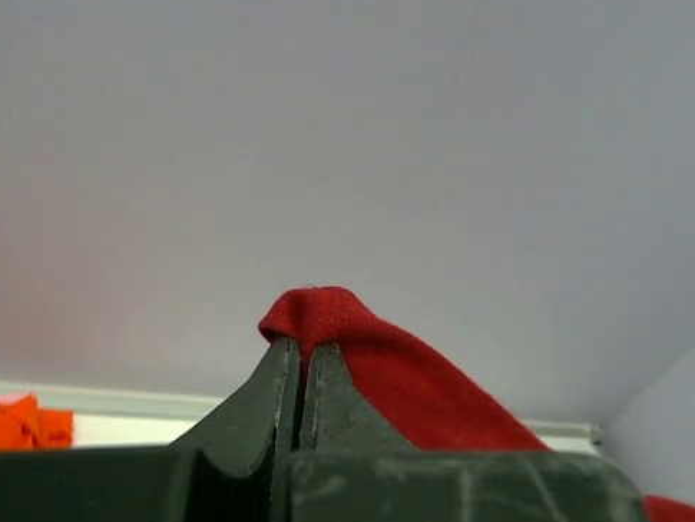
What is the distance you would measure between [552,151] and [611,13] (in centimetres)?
13.2

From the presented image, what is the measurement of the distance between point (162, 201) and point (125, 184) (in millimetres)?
37

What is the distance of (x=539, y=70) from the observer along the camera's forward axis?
50.5cm

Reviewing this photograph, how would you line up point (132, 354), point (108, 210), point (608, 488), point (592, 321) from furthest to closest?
point (592, 321)
point (132, 354)
point (108, 210)
point (608, 488)

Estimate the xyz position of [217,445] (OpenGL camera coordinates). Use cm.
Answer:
(-1.8, -2.6, -7.8)

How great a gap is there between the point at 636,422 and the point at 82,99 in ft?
3.177

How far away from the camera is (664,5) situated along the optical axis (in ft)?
1.592

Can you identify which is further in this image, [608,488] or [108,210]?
[108,210]

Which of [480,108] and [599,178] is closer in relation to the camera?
[480,108]

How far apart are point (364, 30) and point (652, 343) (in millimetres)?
689

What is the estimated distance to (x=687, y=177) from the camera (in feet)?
2.071

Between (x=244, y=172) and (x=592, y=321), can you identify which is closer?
(x=244, y=172)

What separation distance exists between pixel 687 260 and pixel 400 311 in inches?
15.01

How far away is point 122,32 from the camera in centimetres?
41.1

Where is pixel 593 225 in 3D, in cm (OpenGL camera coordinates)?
(28.5, 4.0, -65.7)

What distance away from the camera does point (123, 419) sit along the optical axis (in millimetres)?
667

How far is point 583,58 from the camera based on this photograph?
1.656ft

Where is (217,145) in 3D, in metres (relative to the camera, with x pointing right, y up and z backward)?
(-0.114, 0.100, -0.491)

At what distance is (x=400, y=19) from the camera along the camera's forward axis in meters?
0.447

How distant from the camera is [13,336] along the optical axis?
1.987ft

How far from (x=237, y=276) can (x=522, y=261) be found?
0.338 metres

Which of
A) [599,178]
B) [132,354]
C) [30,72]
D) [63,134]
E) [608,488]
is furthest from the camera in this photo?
[132,354]

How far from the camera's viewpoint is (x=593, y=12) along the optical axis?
0.477m
